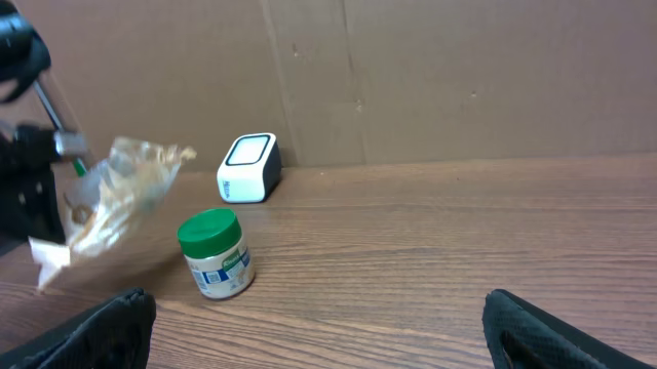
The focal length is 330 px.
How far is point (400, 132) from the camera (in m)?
0.601
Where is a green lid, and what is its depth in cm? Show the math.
Position in the image: (210, 231)
Endpoints: (180, 244), (237, 222)
Size in pixels = √((237 − 180)² + (244 − 222)²) = 61 px
Actual size ≈ 6.2 cm
Depth = focal length × actual size ÷ size in pixels = 330 × 6.2 ÷ 61 = 33.5 cm
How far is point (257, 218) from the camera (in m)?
0.532
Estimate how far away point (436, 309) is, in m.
0.311
